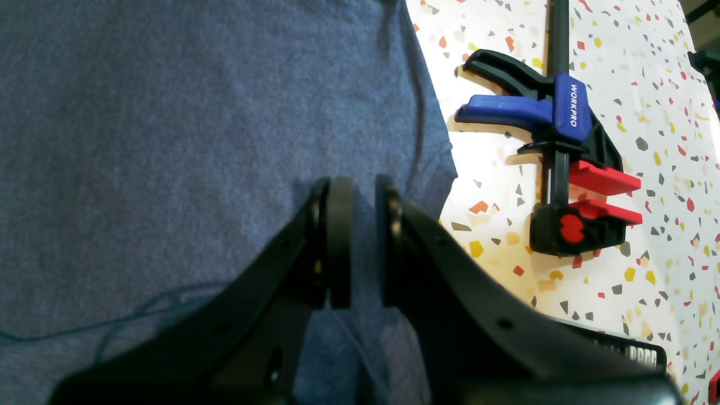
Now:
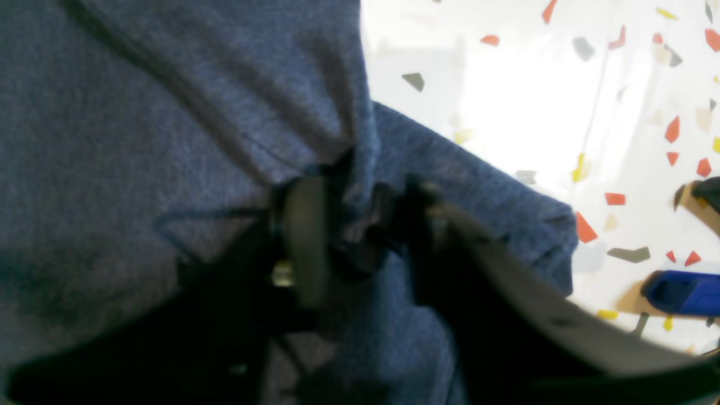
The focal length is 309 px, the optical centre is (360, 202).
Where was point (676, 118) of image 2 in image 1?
[443, 35]
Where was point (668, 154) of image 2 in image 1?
[445, 52]
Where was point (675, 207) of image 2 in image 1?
[457, 76]
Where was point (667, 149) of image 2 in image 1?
[444, 49]
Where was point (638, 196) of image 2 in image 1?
[437, 72]
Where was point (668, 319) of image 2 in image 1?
[476, 133]
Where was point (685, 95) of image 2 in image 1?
[443, 25]
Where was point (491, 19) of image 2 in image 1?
out of view
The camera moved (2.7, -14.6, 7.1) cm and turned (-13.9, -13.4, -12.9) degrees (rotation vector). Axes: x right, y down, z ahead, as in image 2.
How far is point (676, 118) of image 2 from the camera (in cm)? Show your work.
Match in image 1: (443, 35)
Lens distortion: small
Without the rotation = (443, 35) rotated by (13.9, 13.4, 12.9) degrees = (613, -68)
Disparity in y = -68 - 118 = -186 px
Pixels from centre = -68 - 202 = -270 px
Depth = (focal length * move down - pixels from centre * move ahead) / disparity = (309 * (-14.6) - (-270) * 7.1) / (-186) = (-4511.4 - (-1917)) / (-186) = -2594.4 / (-186) = 13.9 cm
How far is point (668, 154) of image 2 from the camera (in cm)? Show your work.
Match in image 1: (445, 52)
Lens distortion: small
Without the rotation = (445, 52) rotated by (13.9, 13.4, 12.9) degrees = (607, -42)
Disparity in y = -42 - 154 = -196 px
Pixels from centre = -42 - 202 = -244 px
Depth = (focal length * move down - pixels from centre * move ahead) / disparity = (309 * (-14.6) - (-244) * 7.1) / (-196) = (-4511.4 - (-1732.4)) / (-196) = -2779 / (-196) = 14.2 cm
